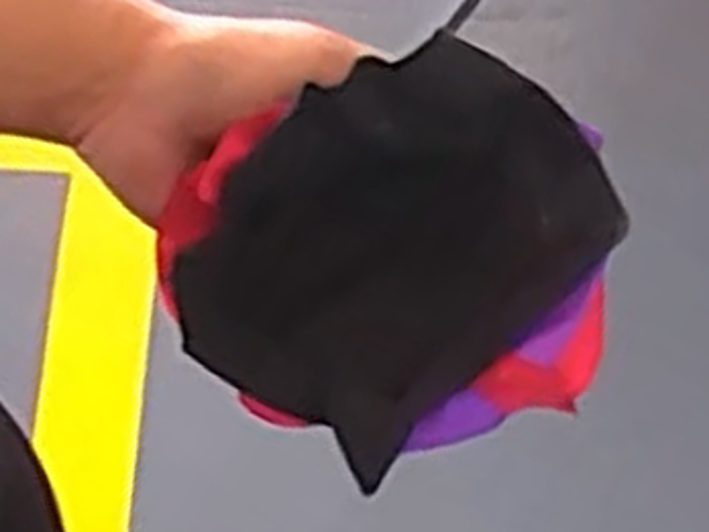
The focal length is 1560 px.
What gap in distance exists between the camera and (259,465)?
184.6 centimetres

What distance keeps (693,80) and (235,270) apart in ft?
4.21

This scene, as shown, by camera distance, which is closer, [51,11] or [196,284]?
[51,11]

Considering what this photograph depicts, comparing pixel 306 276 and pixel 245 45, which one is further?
pixel 306 276

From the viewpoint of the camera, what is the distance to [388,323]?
1.880 ft

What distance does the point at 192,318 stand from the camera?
0.58 meters

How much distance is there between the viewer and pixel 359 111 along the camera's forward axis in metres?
0.52

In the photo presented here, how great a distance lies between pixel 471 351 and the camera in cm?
56.0

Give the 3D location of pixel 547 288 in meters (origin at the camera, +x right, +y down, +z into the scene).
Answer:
(0.069, 0.008, 0.555)

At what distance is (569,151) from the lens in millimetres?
546

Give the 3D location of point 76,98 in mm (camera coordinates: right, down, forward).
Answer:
(-94, -56, 523)

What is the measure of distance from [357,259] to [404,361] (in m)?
0.04

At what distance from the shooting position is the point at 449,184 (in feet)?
1.83

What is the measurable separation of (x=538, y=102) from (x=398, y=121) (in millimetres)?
55

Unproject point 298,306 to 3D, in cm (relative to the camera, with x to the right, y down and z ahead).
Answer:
(-2.1, 1.5, 57.9)

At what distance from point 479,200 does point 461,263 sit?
2.5 centimetres

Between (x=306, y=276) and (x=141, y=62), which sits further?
(x=306, y=276)

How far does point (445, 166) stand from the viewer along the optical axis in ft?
1.76

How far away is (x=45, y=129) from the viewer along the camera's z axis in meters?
0.54

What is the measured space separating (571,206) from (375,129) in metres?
0.08

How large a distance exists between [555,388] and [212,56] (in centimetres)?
16.9
